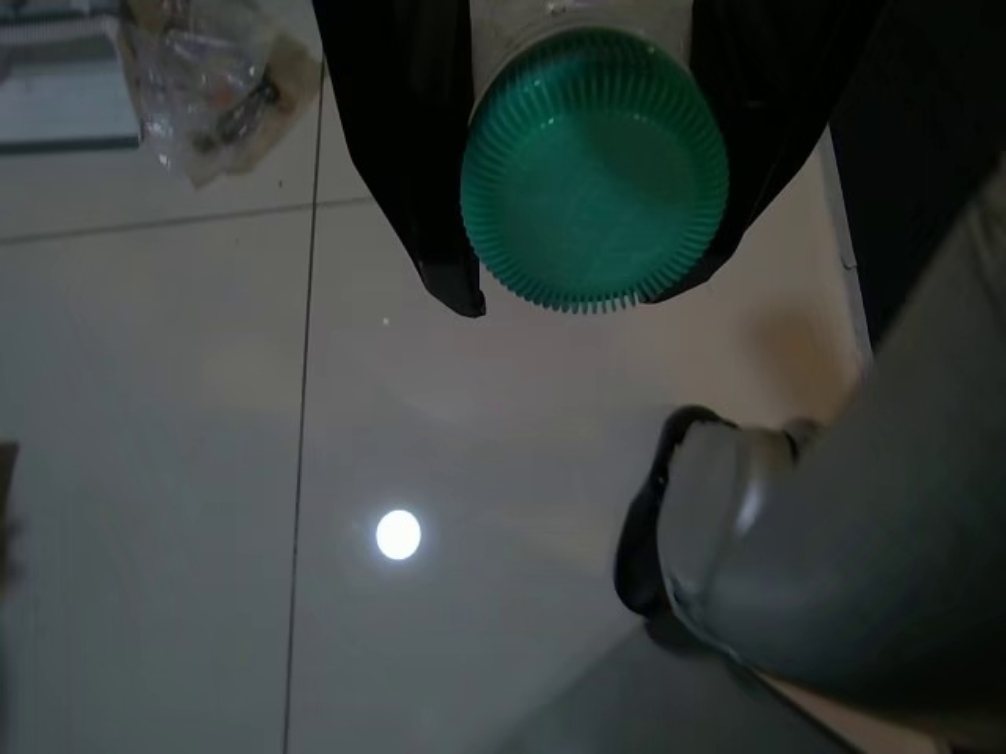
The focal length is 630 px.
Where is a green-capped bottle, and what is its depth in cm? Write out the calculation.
Pixel: (596, 165)
Endpoints: (466, 155), (726, 155)
Size in the image = 726 − 466 = 260 px
Real size ≈ 2.9 cm
Distance from the camera = focal length × real size ÷ size in the image = 630 × 2.9 ÷ 260 = 7.0 cm
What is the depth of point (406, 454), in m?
0.559
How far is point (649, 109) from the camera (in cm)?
6.4
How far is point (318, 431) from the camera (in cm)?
57.1
